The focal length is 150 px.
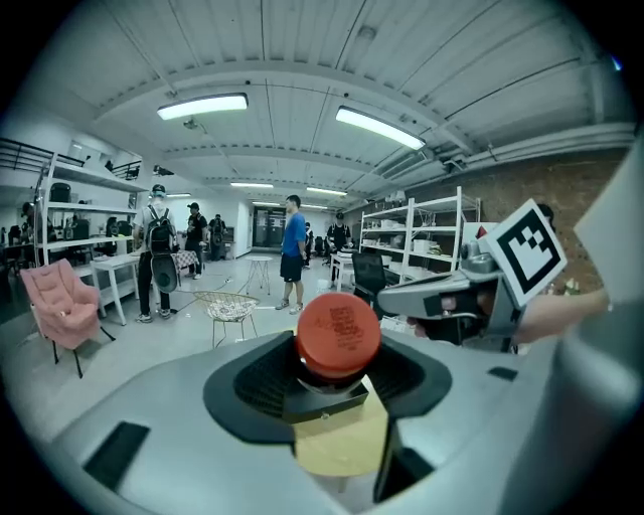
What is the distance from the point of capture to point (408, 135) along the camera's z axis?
1420 mm

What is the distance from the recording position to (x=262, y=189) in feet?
15.522

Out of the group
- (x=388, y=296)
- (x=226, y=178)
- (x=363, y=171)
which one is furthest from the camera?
(x=226, y=178)

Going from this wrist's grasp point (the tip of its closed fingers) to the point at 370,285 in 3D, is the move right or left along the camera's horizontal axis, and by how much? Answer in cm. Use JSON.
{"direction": "right", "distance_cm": 53.8}

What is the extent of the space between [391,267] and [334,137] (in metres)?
2.723

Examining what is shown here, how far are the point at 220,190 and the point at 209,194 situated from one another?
0.430 meters

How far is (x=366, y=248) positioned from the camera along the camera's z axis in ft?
14.280

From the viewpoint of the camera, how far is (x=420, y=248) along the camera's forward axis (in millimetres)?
2315

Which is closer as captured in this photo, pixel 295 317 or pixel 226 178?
pixel 295 317

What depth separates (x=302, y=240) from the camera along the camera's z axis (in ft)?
6.160

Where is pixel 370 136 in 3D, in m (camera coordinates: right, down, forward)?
(0.755, -1.989, 2.065)

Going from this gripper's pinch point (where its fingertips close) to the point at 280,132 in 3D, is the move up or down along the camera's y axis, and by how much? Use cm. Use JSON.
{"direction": "up", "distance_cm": 217.8}

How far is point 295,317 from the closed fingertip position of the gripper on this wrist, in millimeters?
2112

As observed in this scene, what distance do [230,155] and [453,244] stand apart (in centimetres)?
457.9

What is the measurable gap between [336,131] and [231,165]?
2.683 m

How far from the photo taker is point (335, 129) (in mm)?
2001

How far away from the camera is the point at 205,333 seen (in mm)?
1335

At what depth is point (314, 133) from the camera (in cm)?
213.5

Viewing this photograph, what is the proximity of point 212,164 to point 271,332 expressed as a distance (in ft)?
13.705

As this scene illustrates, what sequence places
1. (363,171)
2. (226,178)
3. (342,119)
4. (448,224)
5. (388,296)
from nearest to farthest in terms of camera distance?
(388,296) → (342,119) → (448,224) → (363,171) → (226,178)

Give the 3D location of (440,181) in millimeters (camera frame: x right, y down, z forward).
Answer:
(2281, -1488, 2401)

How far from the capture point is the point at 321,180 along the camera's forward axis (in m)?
4.333

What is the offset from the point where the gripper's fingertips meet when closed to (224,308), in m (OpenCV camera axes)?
(-0.859, 0.389, 1.008)

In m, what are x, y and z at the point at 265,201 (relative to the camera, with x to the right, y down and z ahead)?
(-2.070, -1.902, 4.885)

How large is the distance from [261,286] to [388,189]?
4.228 m
